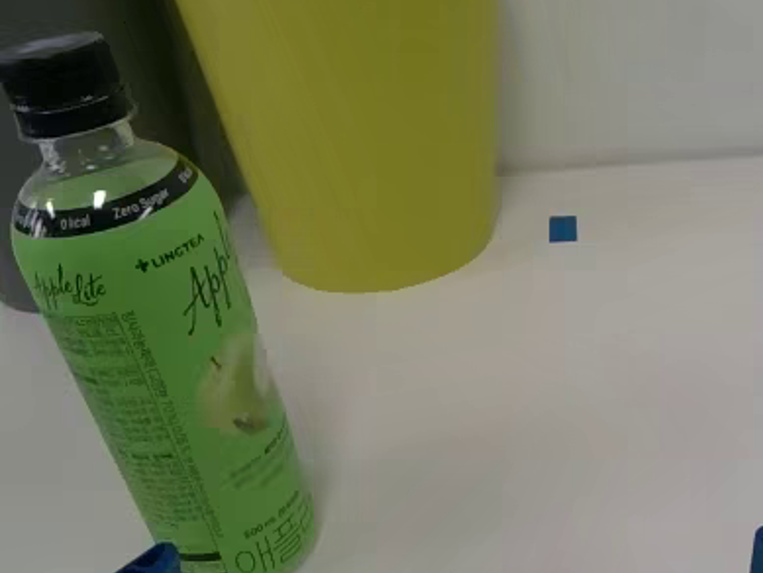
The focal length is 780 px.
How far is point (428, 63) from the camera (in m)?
0.415
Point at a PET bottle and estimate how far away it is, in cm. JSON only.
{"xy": [159, 352], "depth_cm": 23.5}
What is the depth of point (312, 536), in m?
0.321
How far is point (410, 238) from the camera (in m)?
0.473
